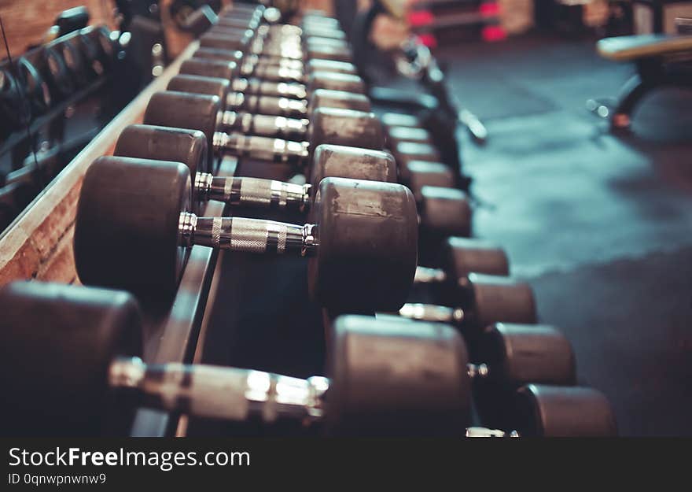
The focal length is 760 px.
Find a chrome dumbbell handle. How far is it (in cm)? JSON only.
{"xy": [220, 390], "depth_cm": 50.4}
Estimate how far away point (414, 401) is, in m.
0.478
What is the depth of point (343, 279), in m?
0.615
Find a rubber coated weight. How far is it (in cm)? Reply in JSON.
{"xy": [397, 377], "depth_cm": 48.0}
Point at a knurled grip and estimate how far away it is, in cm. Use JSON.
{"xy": [248, 234], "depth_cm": 66.2}
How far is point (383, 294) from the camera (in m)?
0.625
